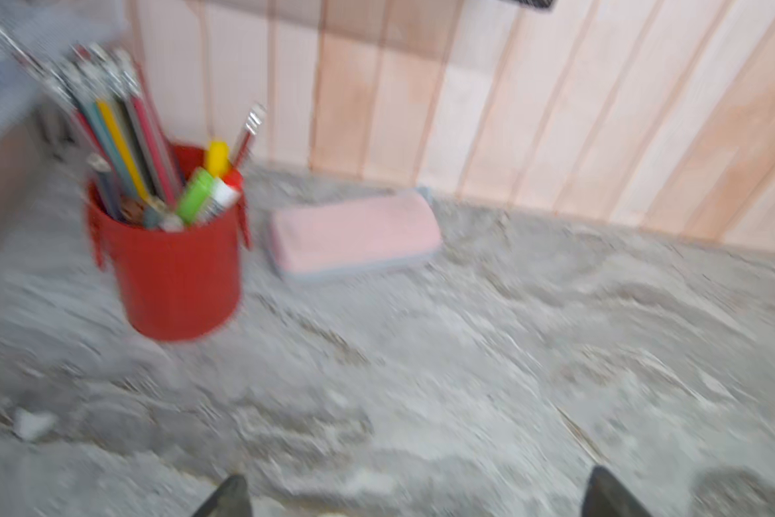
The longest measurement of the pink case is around 0.16 meters.
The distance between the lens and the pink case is 0.43 meters.
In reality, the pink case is 0.07 meters wide.
